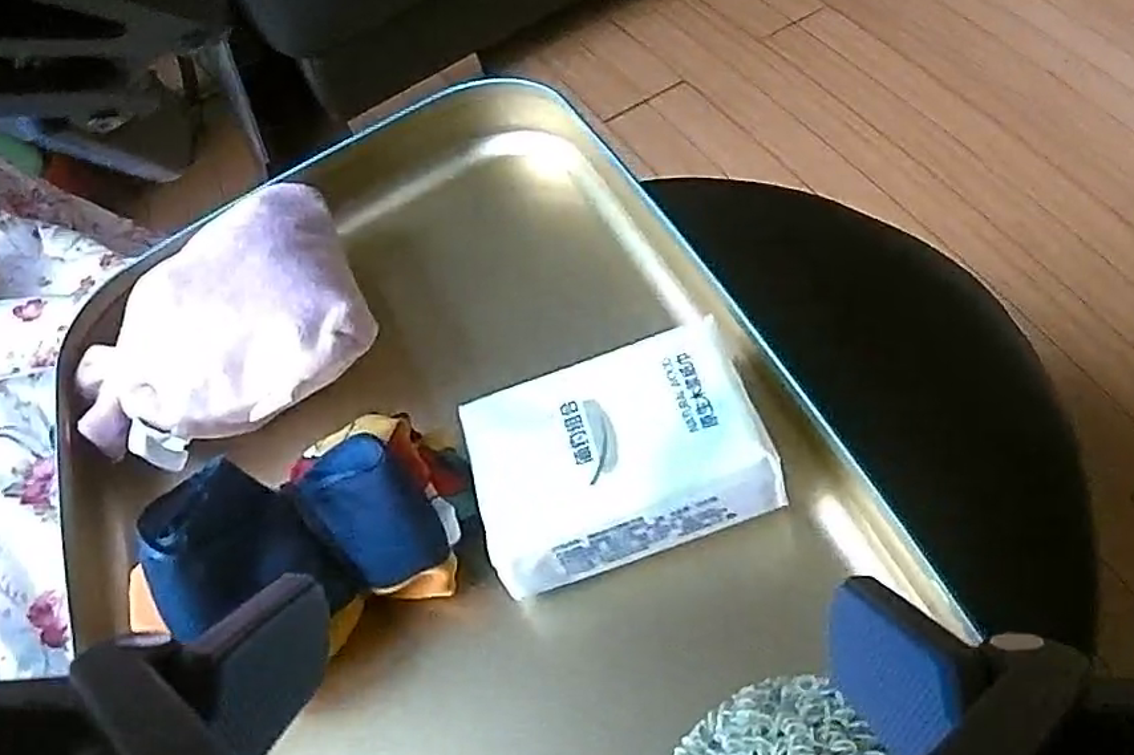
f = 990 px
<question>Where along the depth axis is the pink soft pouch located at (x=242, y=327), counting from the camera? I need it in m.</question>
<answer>0.271 m</answer>
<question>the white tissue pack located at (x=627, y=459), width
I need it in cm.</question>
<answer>7.0 cm</answer>
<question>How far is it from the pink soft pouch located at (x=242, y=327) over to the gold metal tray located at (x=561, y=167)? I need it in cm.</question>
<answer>12.3 cm</answer>
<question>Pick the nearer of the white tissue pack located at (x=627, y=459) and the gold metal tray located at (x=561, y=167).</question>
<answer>the white tissue pack</answer>
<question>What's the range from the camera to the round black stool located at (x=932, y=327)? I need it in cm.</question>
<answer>35.5 cm</answer>
